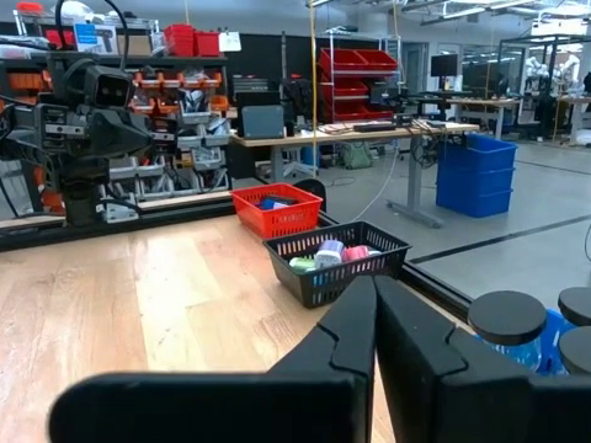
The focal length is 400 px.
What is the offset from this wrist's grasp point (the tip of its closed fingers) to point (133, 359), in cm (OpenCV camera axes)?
(-17.0, 10.9, 27.8)

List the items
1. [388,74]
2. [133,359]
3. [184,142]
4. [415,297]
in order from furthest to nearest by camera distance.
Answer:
1. [388,74]
2. [184,142]
3. [133,359]
4. [415,297]

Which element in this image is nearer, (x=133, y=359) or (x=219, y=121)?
(x=133, y=359)

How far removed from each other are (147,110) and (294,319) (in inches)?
73.13

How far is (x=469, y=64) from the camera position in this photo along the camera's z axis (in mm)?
4434

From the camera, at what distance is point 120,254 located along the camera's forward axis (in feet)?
2.055

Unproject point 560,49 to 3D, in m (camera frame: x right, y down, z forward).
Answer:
(2.973, -1.929, 4.198)

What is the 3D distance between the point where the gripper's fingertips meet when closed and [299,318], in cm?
33.8

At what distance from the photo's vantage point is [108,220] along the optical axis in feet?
2.313

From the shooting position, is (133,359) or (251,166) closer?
(133,359)

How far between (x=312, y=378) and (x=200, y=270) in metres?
0.539

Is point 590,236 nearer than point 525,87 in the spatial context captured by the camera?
Yes

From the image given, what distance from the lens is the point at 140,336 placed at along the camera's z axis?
41.8 centimetres

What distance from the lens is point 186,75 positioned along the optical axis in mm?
2020

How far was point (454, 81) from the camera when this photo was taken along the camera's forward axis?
4.243m

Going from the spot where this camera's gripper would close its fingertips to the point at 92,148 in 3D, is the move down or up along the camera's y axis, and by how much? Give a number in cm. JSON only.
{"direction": "up", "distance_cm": 11.3}

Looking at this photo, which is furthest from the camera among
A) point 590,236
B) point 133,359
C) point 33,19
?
point 33,19

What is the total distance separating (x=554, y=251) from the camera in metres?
2.276

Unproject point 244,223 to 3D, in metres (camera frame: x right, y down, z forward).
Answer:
(-0.087, 0.003, 0.711)

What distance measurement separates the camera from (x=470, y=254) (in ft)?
7.664

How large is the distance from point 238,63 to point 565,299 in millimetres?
3754

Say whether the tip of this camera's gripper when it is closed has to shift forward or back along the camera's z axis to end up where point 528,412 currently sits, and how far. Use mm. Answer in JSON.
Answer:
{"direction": "back", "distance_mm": 73}

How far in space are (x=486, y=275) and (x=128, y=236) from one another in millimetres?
1927

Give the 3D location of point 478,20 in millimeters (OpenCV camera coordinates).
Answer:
(2048, -2257, 4291)

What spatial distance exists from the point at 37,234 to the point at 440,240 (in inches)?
90.48

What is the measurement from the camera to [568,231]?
253.7 cm

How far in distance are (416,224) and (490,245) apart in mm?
542
